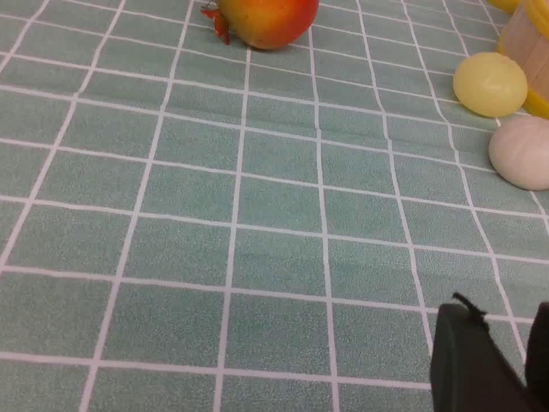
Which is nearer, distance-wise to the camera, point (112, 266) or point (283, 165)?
point (112, 266)

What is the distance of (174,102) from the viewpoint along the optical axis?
314mm

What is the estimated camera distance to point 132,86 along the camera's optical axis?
0.317 meters

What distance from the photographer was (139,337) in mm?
209

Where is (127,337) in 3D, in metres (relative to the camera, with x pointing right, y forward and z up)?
(-0.058, 0.208, -0.052)

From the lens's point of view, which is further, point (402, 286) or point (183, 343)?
point (402, 286)

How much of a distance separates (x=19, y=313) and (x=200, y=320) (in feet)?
0.226

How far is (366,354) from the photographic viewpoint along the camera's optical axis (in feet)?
0.730

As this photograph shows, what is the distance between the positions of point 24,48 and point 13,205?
12.9 cm

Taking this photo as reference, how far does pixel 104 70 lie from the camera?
1.057 feet

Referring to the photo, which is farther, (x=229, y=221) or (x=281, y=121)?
(x=281, y=121)

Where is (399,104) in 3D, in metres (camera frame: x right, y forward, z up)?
(0.089, 0.365, 0.073)

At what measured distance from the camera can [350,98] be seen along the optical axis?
1.170 feet

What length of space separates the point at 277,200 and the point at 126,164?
3.15 inches

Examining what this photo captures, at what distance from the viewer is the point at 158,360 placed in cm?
20.4

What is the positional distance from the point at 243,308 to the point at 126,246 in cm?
6.0

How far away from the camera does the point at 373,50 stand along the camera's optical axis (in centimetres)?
41.4

